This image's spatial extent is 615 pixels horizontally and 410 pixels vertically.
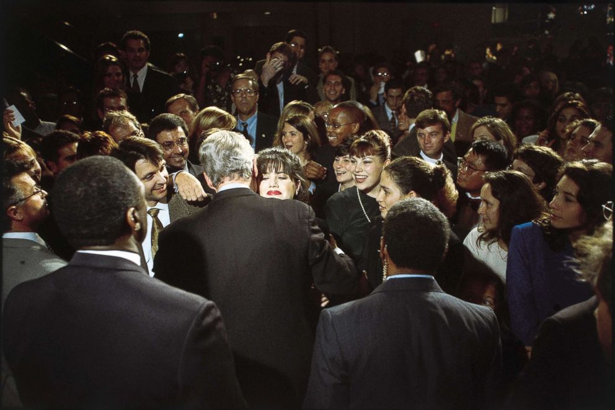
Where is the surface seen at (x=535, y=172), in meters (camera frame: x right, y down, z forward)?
(1.37, -0.20, 3.56)

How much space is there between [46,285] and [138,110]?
4112 millimetres

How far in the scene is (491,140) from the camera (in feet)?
13.3

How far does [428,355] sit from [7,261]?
5.25ft

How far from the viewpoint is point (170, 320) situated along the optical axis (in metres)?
1.52

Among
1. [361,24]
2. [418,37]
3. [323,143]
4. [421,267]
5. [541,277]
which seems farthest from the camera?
[418,37]

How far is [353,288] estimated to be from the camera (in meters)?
2.53

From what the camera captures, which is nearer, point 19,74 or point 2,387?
point 2,387

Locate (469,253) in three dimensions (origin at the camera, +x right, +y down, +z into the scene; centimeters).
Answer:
(84, 25, 305)

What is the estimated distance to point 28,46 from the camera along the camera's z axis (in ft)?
23.6

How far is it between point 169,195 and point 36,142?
1.88 meters

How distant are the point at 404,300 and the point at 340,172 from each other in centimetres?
212

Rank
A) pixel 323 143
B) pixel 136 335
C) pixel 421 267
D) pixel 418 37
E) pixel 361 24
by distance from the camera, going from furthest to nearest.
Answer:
pixel 418 37 → pixel 361 24 → pixel 323 143 → pixel 421 267 → pixel 136 335

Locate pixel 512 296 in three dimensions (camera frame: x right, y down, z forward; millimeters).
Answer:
(966, 434, 2783)

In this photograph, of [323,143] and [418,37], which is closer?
[323,143]

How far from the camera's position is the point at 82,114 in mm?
5918

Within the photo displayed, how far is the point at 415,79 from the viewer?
7.95 metres

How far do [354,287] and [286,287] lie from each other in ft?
1.14

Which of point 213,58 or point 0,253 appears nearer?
point 0,253

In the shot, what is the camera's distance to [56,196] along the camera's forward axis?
1.58m

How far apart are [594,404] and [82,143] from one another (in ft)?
9.65

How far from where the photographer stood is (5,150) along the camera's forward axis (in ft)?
9.95

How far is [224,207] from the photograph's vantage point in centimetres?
233
